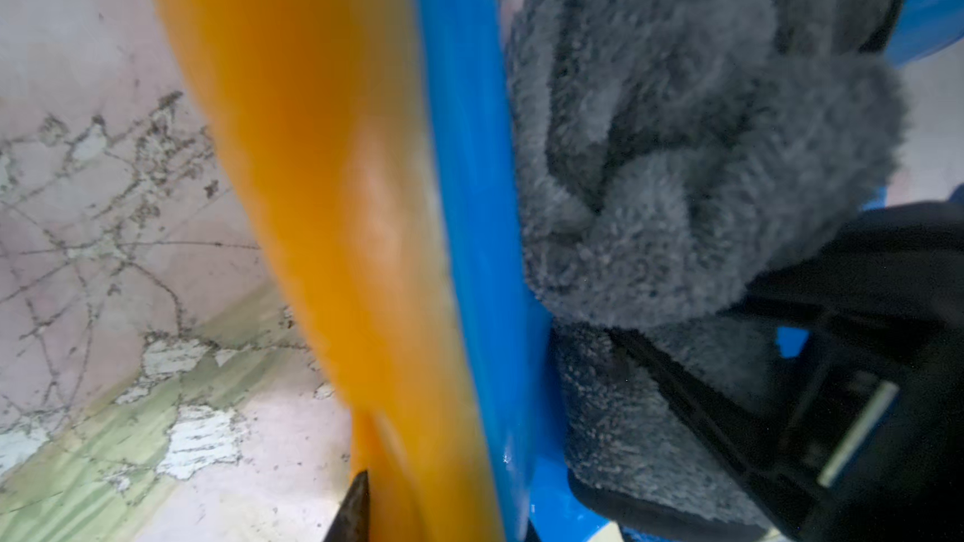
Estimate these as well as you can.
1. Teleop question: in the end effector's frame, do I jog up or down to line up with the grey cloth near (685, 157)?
up
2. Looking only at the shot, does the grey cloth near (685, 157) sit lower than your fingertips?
nope
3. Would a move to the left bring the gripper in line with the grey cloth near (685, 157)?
nope
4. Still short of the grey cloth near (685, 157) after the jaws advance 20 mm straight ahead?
nope
